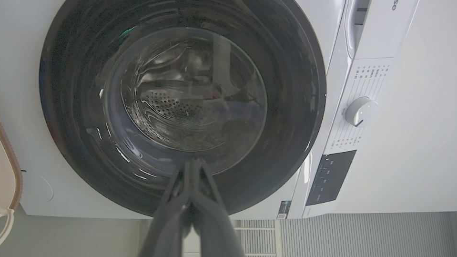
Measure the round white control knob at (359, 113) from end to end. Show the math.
True span ≈ 5.8 cm
Endpoints: (354, 126), (368, 97)
Apparent span = √((368 − 354)² + (126 − 97)²) = 32 px
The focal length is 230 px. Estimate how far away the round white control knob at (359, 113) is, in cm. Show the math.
Depth = focal length × true span ÷ apparent span = 230 × 5.8 ÷ 32 = 41.7 cm
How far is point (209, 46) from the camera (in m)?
0.40
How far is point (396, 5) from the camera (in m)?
0.36
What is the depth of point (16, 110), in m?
0.46
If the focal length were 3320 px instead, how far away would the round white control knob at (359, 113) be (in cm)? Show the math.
Depth = focal length × true span ÷ apparent span = 3320 × 5.8 ÷ 32 = 601.8 cm
